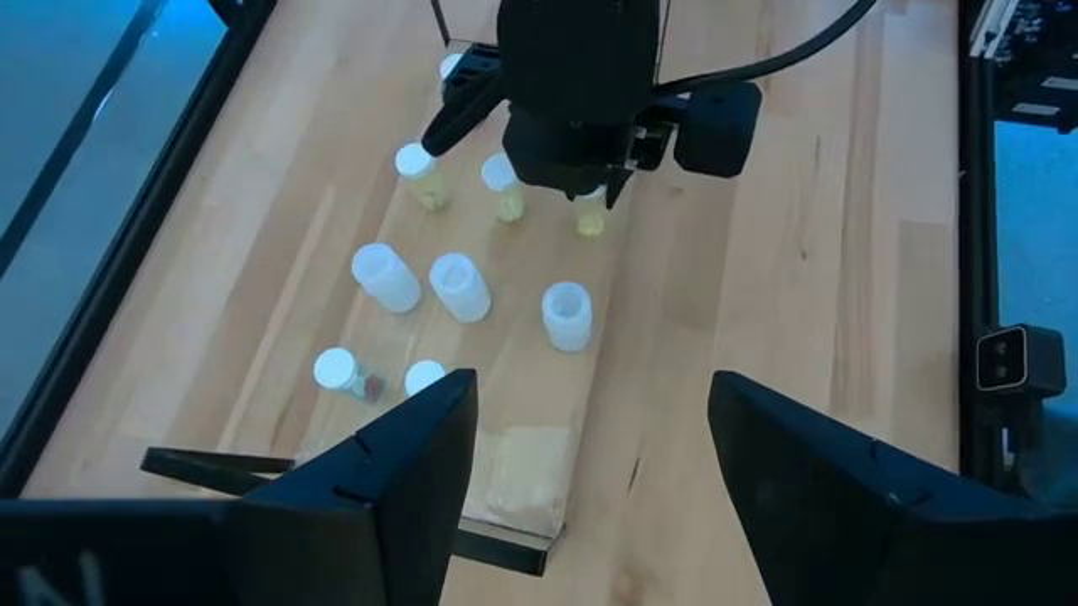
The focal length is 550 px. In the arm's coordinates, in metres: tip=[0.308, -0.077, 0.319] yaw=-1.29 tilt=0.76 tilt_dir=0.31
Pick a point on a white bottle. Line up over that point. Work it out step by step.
White bottle: at (383, 275)
Going straight down, the gripper lands at: (573, 505)
Offset right in the picture ≈ -0.128 m
Offset up in the picture ≈ 0.143 m
Picture right, in the arm's axes = (cos(yaw), sin(yaw)) = (cos(-1.29), sin(-1.29)) = (0.277, -0.961)
Picture up, in the arm's axes = (-sin(yaw), cos(yaw)) = (0.961, 0.277)
Move = offset right · picture right + offset up · picture up = -0.128 · (0.277, -0.961) + 0.143 · (0.961, 0.277) = (0.102, 0.163) m
New position = tip + move = (0.308, -0.077) + (0.102, 0.163) = (0.410, 0.086) m
Length of the move = √(0.102² + 0.163²) = 0.192 m
Lined up before moving (within 0.02 m)? 0.192 ≥ 0.02, so no
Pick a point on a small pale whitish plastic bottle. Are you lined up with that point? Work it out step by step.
Small pale whitish plastic bottle: at (416, 165)
Going straight down, the gripper lands at: (573, 505)
Offset right in the picture ≈ -0.110 m
Offset up in the picture ≈ 0.227 m
Picture right, in the arm's axes = (cos(yaw), sin(yaw)) = (cos(-1.29), sin(-1.29)) = (0.277, -0.961)
Picture up, in the arm's axes = (-sin(yaw), cos(yaw)) = (0.961, 0.277)
Move = offset right · picture right + offset up · picture up = -0.110 · (0.277, -0.961) + 0.227 · (0.961, 0.277) = (0.188, 0.169) m
New position = tip + move = (0.308, -0.077) + (0.188, 0.169) = (0.496, 0.092) m
Length of the move = √(0.188² + 0.169²) = 0.253 m
Lined up (within 0.02 m)? 0.253 ≥ 0.02, so no
